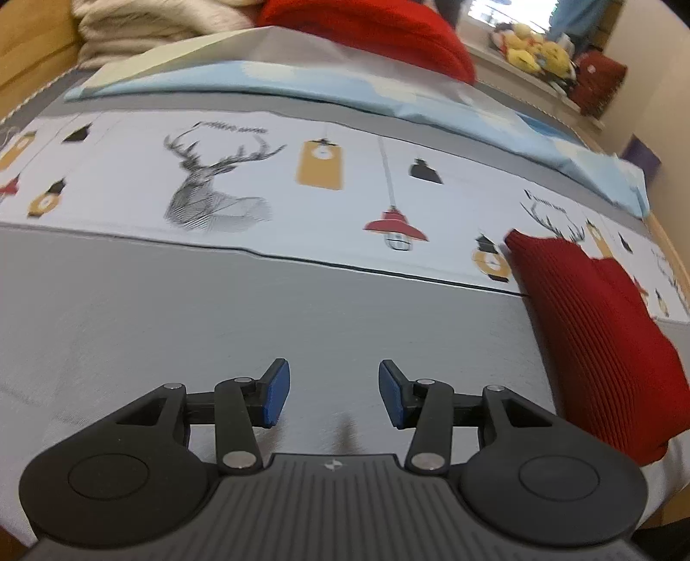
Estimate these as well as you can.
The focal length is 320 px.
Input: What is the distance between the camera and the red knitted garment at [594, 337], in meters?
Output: 0.257 m.
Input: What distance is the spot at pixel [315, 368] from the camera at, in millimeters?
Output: 266 mm.
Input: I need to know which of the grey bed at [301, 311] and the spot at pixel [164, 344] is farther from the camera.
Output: The grey bed at [301, 311].
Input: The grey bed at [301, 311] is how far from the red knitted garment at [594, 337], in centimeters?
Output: 31.0 cm.
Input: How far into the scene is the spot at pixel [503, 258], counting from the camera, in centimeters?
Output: 40.4 cm.
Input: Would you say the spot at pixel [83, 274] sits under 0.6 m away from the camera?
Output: Yes.
